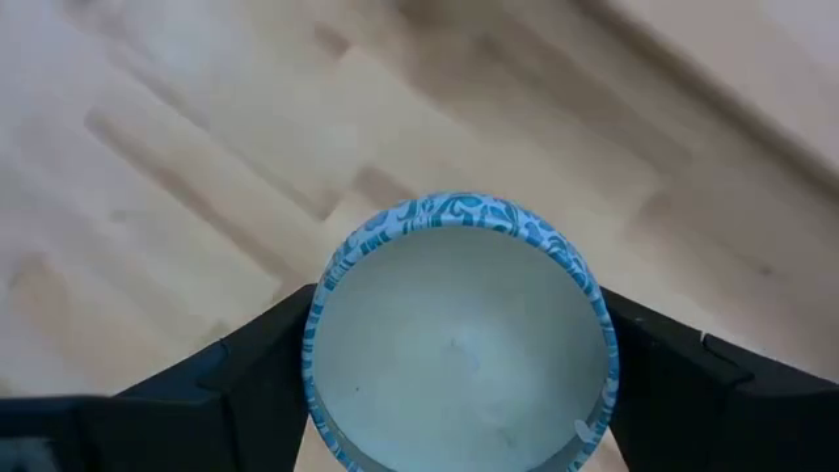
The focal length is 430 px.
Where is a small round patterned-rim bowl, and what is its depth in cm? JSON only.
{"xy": [459, 333], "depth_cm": 9.0}
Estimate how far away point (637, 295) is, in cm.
23.2
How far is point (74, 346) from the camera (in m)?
0.28
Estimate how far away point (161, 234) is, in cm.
25.9
